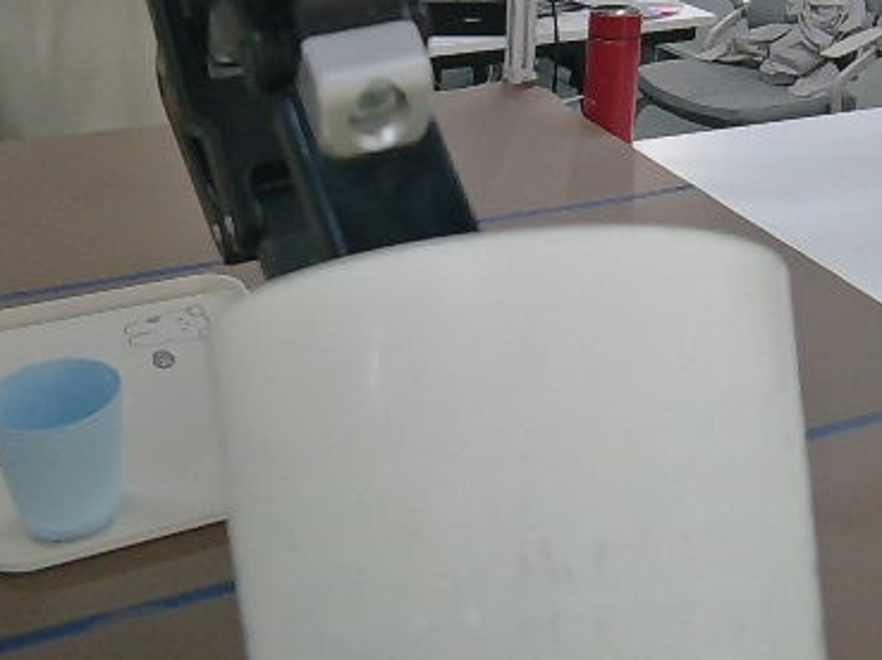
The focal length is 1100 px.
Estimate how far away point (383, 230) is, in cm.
19.6
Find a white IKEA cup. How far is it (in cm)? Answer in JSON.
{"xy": [519, 462], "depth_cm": 12.1}
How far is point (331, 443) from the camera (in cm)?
12.8
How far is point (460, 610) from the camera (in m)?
0.12
